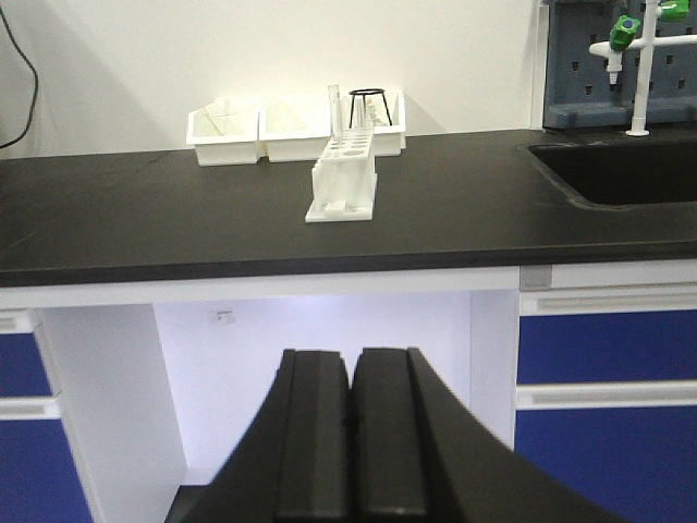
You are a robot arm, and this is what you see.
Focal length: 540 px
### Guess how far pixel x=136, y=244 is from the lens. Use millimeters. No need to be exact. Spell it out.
Seven hundred sixty-eight millimetres.

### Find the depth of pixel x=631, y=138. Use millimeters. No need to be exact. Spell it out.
One thousand one hundred fifty-one millimetres.

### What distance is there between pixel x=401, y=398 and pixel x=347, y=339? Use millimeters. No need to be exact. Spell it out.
One thousand forty millimetres.

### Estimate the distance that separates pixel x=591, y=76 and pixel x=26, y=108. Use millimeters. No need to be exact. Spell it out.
One thousand three hundred ninety-six millimetres.

